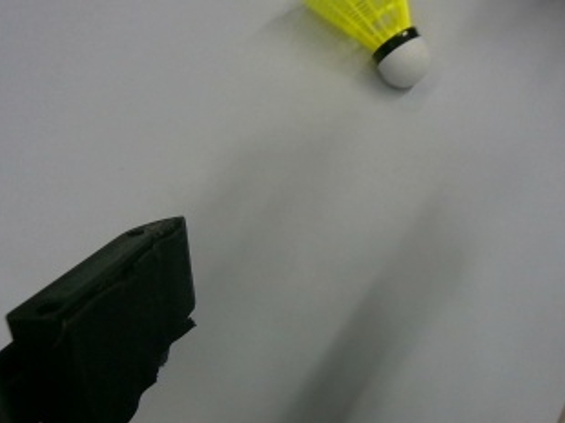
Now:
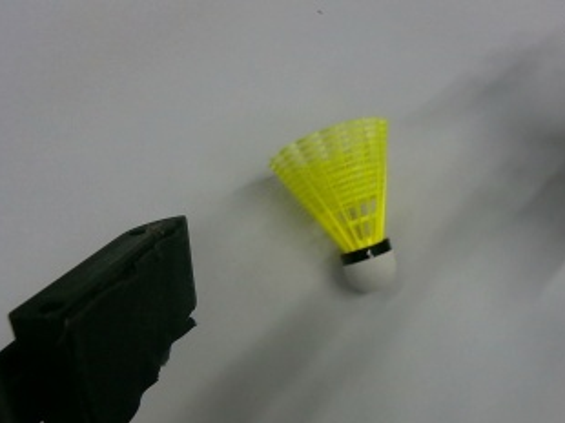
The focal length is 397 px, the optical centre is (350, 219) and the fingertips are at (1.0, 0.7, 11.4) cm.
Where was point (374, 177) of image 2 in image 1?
out of view
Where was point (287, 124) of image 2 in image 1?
out of view
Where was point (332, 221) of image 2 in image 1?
[353, 26]
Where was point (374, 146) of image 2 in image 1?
out of view
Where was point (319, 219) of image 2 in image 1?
[345, 30]
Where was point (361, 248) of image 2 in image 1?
[391, 37]
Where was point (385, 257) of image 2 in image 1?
[414, 43]
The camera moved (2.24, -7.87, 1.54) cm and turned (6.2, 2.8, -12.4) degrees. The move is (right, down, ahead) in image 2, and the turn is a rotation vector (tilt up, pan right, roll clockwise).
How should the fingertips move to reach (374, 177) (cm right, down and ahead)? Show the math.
Match in image 1: out of view, so can't triangulate
Estimated depth ≈ 19.1 cm
Right of the camera = (x - centre x) × depth / focal length = (374 - 350) × 19.1 / 397 = 1.2 cm
Down from the camera = (y - centre y) × depth / focal length = (177 - 219) × 19.1 / 397 = -2.0 cm
From the fingertips = (right, down, depth) - fingertips = (1.2, -2.0, 19.1) - (1.0, 0.7, 11.4) = (0.2, -2.7, 7.7) cm
Between the fingers? no
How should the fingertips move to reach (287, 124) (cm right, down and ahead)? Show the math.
Match in image 1: out of view, so can't triangulate
Estimated depth ≈ 24.4 cm
Right of the camera = (x - centre x) × depth / focal length = (287 - 350) × 24.4 / 397 = -3.9 cm
Down from the camera = (y - centre y) × depth / focal length = (124 - 219) × 24.4 / 397 = -5.8 cm
From the fingertips = (right, down, depth) - fingertips = (-3.9, -5.8, 24.4) - (1.0, 0.7, 11.4) = (-4.9, -6.5, 13.0) cm
Between the fingers? no
